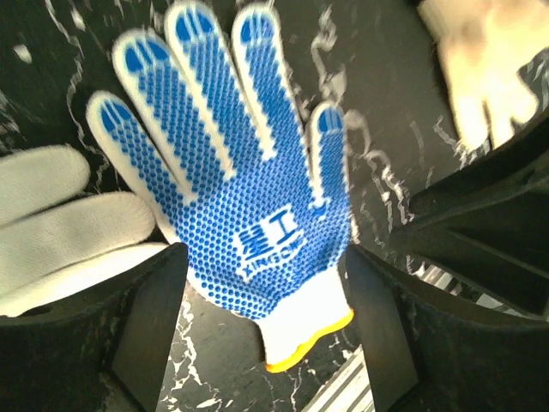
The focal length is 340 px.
Need depth of the spot at [196, 293] from the camera. Roughly is fine.
198 mm
I'm trying to figure out how much farther back the spot at [274, 272] is than the spot at [154, 45]. Any idea? Roughly is fine.
54 mm
the depth at the spot at [66, 392]? Roughly is fine.
66 mm
